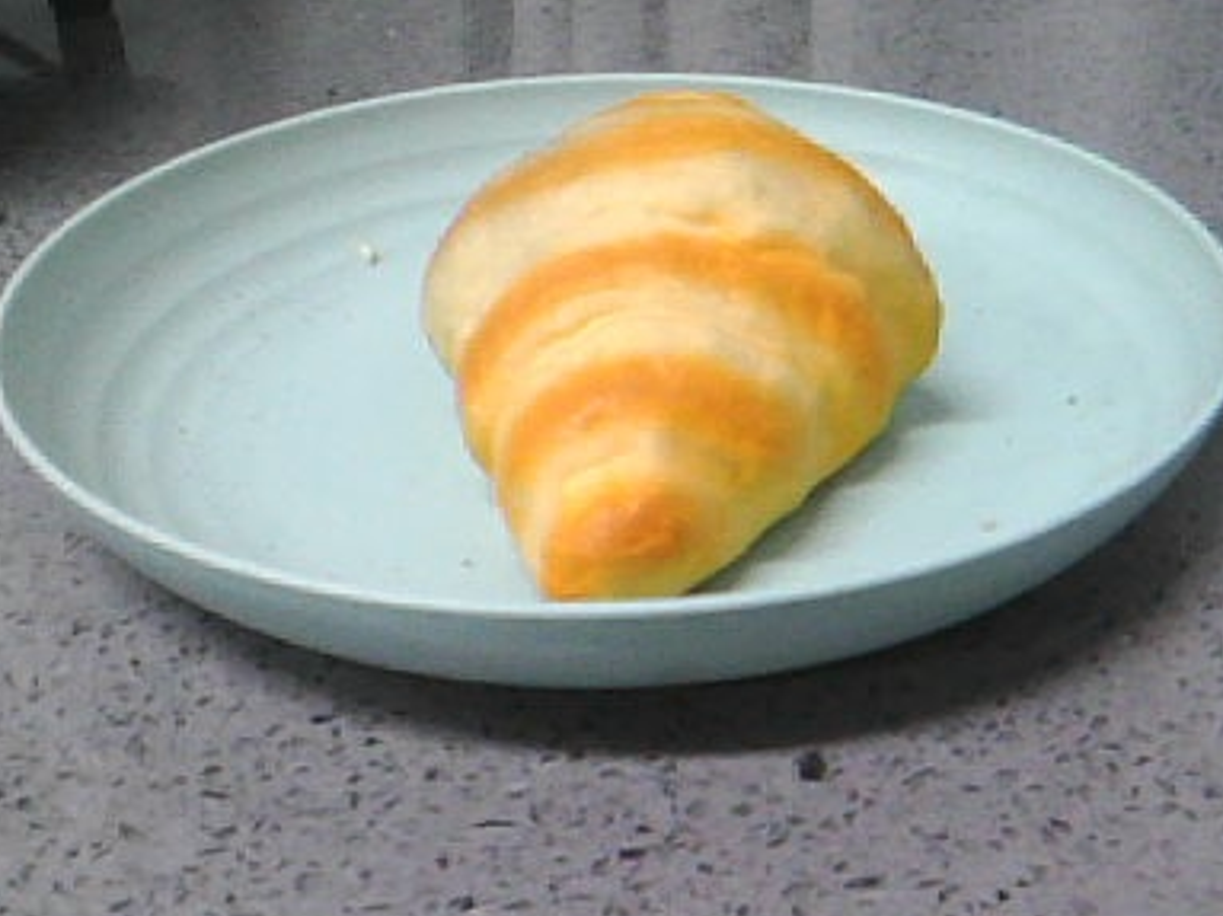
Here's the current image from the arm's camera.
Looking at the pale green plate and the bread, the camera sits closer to the bread.
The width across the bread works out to 8cm.
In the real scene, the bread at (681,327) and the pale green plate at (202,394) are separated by 10cm, point to point.
